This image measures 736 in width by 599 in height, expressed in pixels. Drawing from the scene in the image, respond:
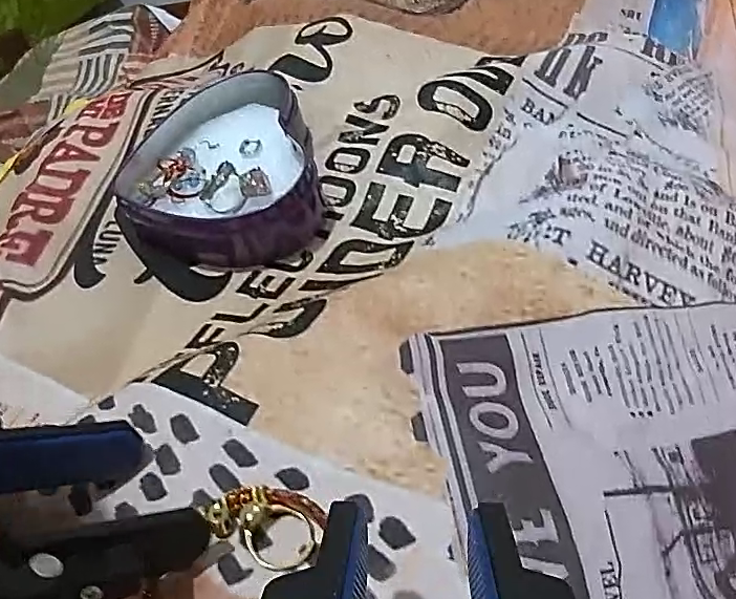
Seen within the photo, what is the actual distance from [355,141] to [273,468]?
0.634 ft

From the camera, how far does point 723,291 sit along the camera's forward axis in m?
0.240

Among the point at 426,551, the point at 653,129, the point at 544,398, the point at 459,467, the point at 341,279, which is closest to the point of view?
the point at 426,551

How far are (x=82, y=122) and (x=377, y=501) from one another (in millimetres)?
327

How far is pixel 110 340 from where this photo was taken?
10.61 inches

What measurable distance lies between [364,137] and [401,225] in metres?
0.058

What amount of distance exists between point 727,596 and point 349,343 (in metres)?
0.144

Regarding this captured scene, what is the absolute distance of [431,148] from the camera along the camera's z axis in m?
0.313

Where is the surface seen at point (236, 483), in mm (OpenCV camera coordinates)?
(-39, 53, 184)

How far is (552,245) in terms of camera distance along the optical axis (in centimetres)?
23.9

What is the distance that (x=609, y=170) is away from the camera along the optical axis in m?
0.278

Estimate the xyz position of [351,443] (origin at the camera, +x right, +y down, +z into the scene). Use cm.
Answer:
(-0.5, 4.2, 19.0)

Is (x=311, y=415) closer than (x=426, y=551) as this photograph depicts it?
No

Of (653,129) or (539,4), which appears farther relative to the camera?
(539,4)

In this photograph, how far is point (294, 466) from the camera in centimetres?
18.7

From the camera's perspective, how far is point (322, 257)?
292mm

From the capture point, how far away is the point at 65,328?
0.906 ft

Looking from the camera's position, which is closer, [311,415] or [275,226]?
[311,415]

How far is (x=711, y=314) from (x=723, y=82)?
0.256m

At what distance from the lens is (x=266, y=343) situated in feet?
0.711

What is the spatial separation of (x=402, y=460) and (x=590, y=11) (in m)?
0.502

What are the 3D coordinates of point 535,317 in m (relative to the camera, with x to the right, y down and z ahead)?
(0.059, 0.006, 0.223)

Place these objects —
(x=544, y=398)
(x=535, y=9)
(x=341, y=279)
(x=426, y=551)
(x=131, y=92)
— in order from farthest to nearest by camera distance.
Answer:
(x=535, y=9)
(x=131, y=92)
(x=341, y=279)
(x=544, y=398)
(x=426, y=551)
